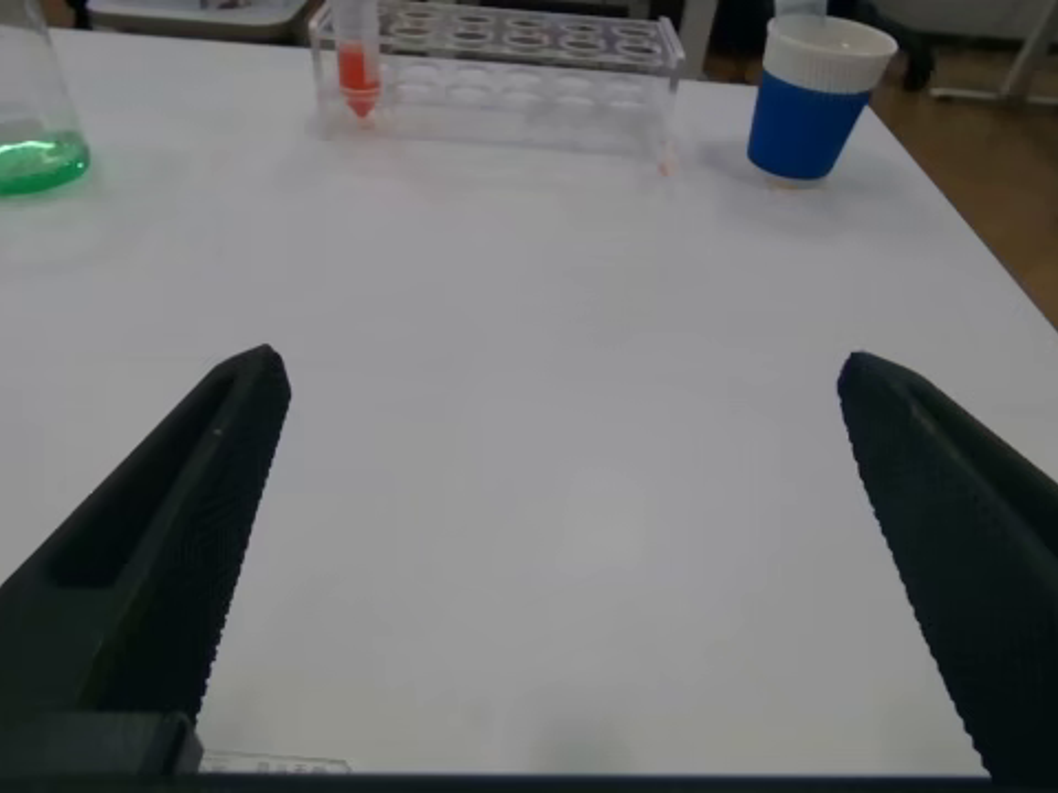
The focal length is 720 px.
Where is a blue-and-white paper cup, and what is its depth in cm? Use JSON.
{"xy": [827, 53], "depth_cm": 41.5}
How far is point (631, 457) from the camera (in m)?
0.304
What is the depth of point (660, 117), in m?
0.512
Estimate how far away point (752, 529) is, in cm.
28.0
